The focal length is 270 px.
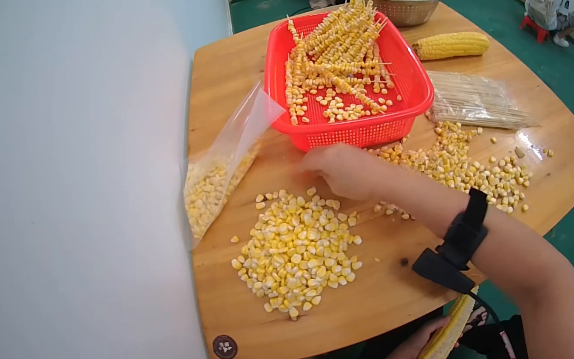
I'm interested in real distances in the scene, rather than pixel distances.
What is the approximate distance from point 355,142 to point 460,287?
0.808 feet

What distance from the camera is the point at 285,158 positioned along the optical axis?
44.0 cm

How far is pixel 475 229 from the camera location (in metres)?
0.200

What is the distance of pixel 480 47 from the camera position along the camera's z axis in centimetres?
42.3

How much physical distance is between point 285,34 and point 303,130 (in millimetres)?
284

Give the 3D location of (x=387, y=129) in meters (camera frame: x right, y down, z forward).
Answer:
(0.149, -0.072, 0.374)

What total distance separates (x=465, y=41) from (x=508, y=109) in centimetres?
18.9

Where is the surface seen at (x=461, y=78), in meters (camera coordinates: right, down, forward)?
(0.324, -0.181, 0.396)

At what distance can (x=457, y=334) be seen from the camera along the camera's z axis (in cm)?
37.2

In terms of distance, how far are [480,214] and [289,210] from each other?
0.763 ft

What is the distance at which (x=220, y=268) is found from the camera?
34.2cm

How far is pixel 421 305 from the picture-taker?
26.7cm

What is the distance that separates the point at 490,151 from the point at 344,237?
279 millimetres

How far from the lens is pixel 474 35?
0.414 m

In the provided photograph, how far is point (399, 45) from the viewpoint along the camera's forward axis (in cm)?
39.1

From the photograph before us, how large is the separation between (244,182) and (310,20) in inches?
14.21

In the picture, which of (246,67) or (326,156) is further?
(246,67)

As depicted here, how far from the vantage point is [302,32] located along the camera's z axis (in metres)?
0.498

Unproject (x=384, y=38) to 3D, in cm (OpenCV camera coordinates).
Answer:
(18.7, -27.0, 44.2)
